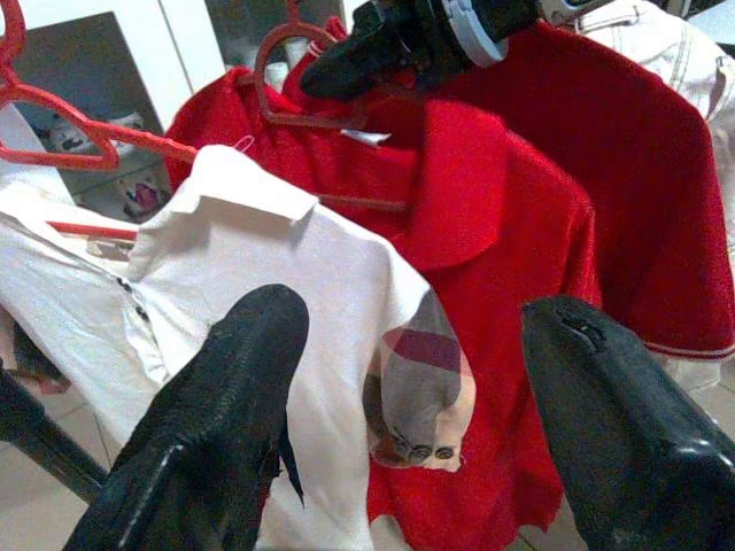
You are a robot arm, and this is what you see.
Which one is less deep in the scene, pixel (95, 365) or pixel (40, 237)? pixel (40, 237)
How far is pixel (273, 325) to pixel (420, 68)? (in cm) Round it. 21 cm
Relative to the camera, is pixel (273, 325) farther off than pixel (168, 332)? no
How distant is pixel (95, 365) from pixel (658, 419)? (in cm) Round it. 37 cm
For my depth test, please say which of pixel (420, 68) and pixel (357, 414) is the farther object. pixel (357, 414)
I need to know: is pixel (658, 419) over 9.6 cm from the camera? no
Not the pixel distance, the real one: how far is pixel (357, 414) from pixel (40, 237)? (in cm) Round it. 22 cm
